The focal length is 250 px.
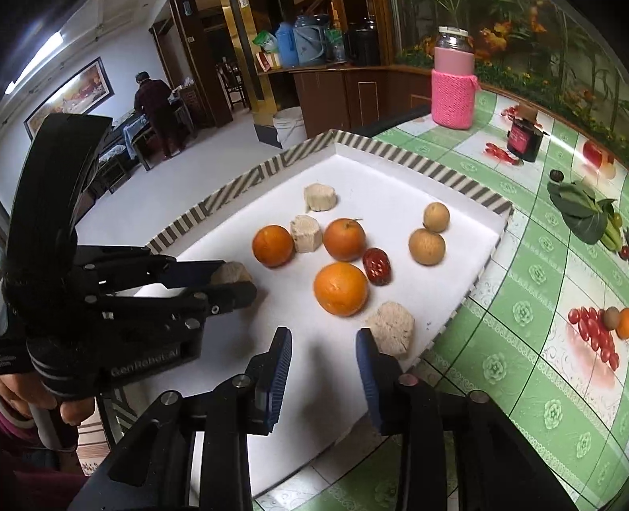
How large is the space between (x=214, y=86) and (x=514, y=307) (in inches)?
153.08

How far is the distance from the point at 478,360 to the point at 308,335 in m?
0.115

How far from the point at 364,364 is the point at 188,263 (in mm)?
132

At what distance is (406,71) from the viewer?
0.915 meters

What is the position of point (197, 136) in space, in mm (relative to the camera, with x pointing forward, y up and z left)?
(3012, 1767, 1714)

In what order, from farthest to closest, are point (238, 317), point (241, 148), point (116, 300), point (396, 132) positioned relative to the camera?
point (241, 148) → point (396, 132) → point (238, 317) → point (116, 300)

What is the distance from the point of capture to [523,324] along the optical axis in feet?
0.409

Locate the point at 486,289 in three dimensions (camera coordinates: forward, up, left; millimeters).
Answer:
(150, -24, -129)

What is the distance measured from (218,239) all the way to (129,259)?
10.5 cm

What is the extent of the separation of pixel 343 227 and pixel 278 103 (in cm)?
200.7

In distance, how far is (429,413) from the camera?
2.13 inches

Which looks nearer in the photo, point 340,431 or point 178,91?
point 340,431

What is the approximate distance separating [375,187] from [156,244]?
22.5cm

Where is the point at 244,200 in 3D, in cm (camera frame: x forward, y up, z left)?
(24.8, 5.9, 7.4)

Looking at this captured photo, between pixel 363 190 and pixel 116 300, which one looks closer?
pixel 116 300

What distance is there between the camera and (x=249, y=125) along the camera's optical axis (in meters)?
2.731

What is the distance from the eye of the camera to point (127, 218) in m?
1.921

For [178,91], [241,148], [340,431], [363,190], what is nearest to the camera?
[340,431]

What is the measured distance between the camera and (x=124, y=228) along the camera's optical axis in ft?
5.998

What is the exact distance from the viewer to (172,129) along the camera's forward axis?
262.7cm

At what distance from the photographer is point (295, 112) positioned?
166.7 centimetres

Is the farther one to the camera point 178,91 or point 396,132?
point 178,91

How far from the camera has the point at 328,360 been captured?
140 mm
